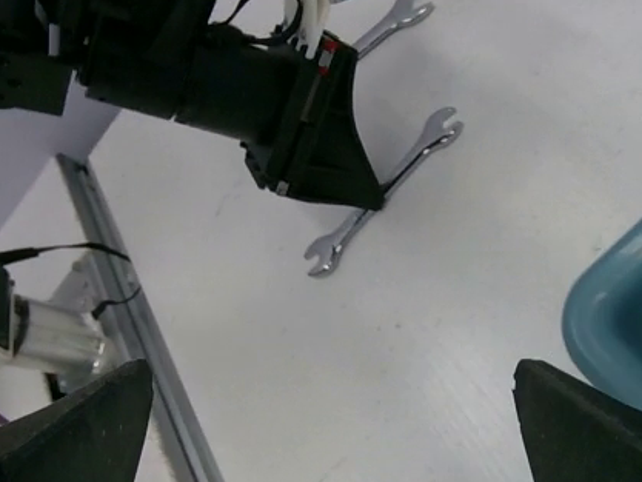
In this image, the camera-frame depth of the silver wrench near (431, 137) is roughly 0.430 m.
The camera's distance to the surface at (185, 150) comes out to 0.621 m.
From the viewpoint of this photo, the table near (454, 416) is 0.353 m away.
